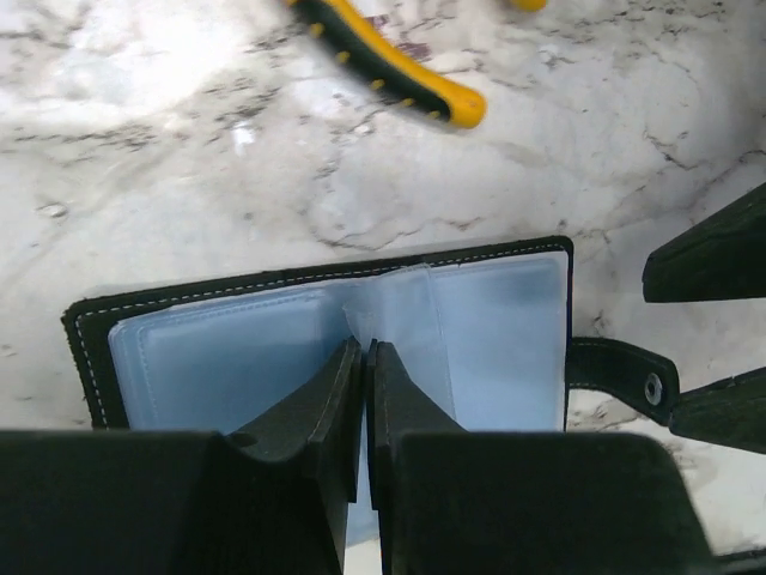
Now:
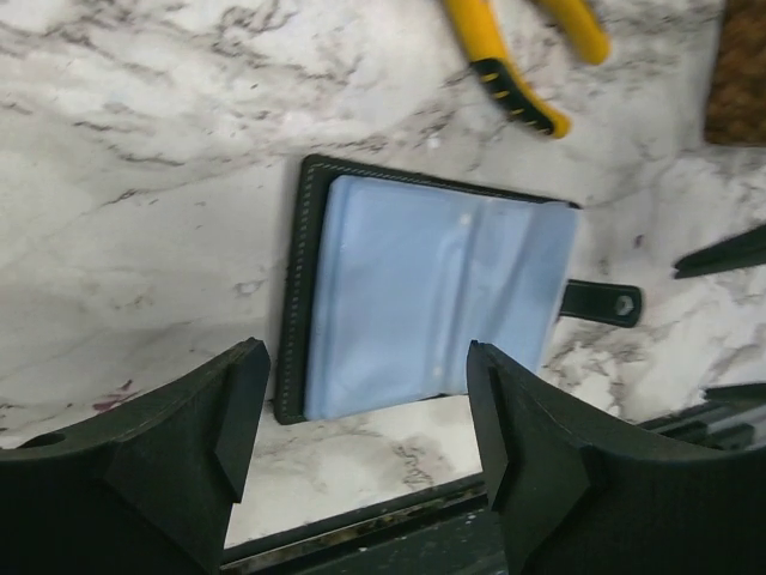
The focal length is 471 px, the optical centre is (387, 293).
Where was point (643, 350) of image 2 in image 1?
[689, 453]
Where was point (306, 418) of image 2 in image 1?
hidden
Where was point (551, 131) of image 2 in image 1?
[447, 116]
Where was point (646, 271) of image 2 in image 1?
[687, 336]
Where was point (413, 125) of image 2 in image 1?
[202, 109]
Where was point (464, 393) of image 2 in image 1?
hidden
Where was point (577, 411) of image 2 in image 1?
on the gripper
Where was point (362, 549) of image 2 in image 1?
out of view
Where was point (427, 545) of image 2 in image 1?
out of view
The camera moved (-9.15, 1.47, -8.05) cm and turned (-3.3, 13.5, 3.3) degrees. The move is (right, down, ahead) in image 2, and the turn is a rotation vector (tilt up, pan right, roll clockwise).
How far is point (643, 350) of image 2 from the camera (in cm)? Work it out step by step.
In image 1: (689, 453)
Lens distortion: small
Without the rotation = (689, 453) rotated by (3.3, -13.5, -3.3) degrees = (554, 395)
Shift in x = 554 - 643 = -89 px
Pixels from centre = 554 - 387 = 167 px
Depth = (focal length * move right - pixels from centre * move ahead) / shift = (471 * (-9.15) - 167 * (-8.05)) / (-89) = (-4309.65 - (-1344.35)) / (-89) = -2965.3 / (-89) = 33.3 cm
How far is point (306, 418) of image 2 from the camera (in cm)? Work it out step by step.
In image 1: hidden, so can't triangulate
Depth by eye ≈ 18.7 cm
